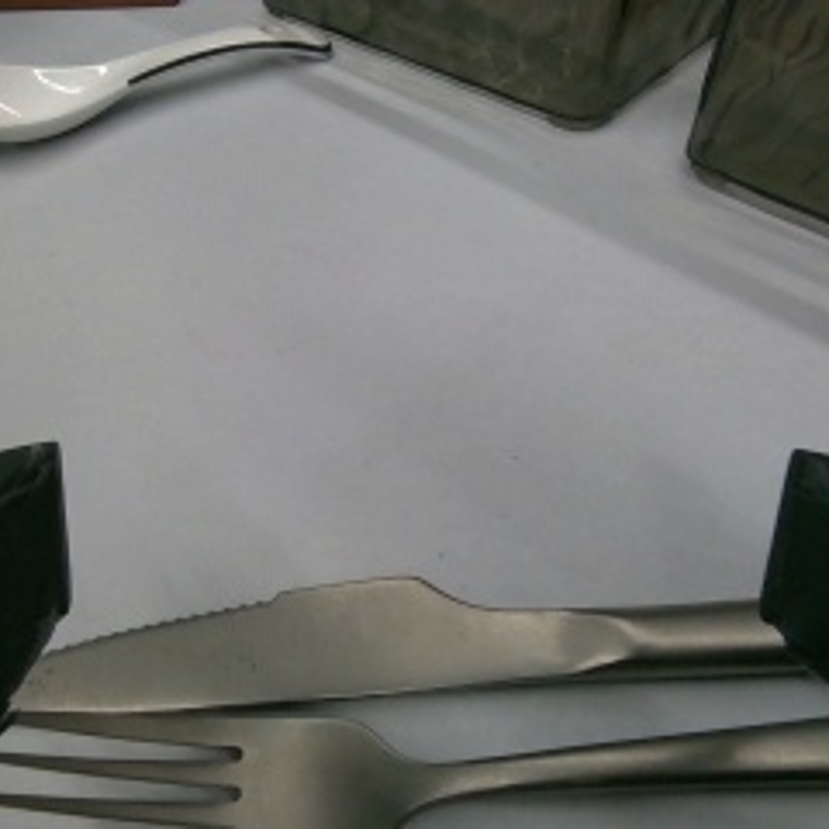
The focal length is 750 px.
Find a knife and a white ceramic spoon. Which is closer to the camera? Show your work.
Knife: at (378, 637), depth ≈ 12.8 cm
White ceramic spoon: at (5, 105), depth ≈ 24.3 cm
Depths: 12.8 < 24.3
Answer: knife
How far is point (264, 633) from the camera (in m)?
0.13
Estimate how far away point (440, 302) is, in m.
0.18
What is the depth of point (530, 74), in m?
0.21
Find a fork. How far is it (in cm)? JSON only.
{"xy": [305, 772], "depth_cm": 11.6}
